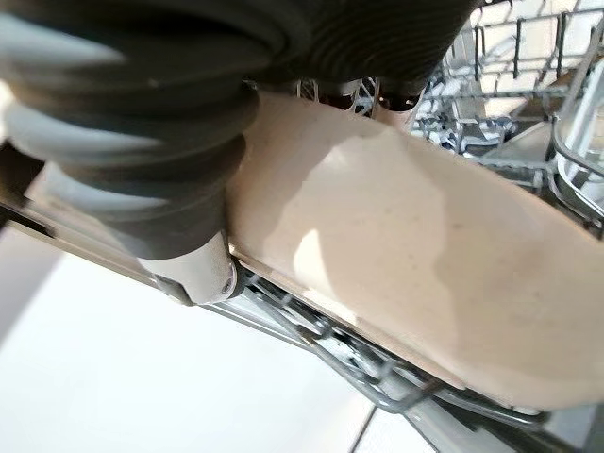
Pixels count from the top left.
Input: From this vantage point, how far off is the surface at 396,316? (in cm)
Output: 8.1 centimetres, roughly.
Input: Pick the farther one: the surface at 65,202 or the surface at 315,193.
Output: The surface at 315,193, it's more distant.
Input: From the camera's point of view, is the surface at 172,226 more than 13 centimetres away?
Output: No
